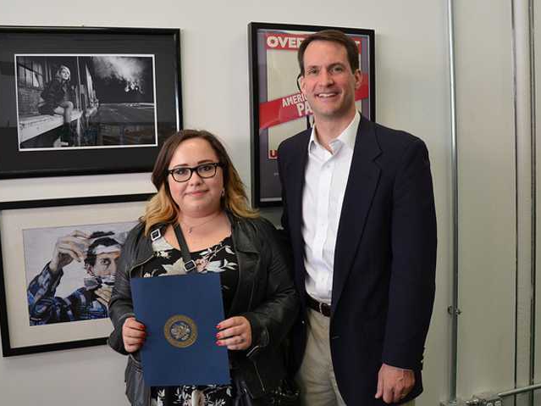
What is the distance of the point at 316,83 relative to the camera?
4.62ft

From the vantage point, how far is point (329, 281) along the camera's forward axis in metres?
1.47

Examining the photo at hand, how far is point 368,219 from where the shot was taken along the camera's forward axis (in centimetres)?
137

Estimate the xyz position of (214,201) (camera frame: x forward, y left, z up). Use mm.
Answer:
(1447, 155, 5)

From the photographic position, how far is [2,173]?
1.54m

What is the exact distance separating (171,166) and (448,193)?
1.11m

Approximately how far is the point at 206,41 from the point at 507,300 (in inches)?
58.9

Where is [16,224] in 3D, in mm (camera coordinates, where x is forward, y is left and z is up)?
(1575, 767, -64)

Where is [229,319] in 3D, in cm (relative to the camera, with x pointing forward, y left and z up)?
(133, 11, -30)

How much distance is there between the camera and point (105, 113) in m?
1.62

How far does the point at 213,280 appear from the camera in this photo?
129cm

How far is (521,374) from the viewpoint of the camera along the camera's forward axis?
6.85 feet

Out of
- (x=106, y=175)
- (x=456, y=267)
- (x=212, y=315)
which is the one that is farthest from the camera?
(x=456, y=267)

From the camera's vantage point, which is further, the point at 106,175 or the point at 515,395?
the point at 515,395

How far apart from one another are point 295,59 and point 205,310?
92 centimetres

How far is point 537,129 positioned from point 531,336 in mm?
794

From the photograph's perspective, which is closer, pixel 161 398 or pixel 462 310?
pixel 161 398

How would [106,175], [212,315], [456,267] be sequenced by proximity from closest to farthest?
[212,315], [106,175], [456,267]

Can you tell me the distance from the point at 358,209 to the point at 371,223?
0.05 metres

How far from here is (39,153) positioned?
1.58 meters

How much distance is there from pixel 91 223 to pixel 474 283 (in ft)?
4.73

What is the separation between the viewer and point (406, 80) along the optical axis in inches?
76.0

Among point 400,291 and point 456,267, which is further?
point 456,267
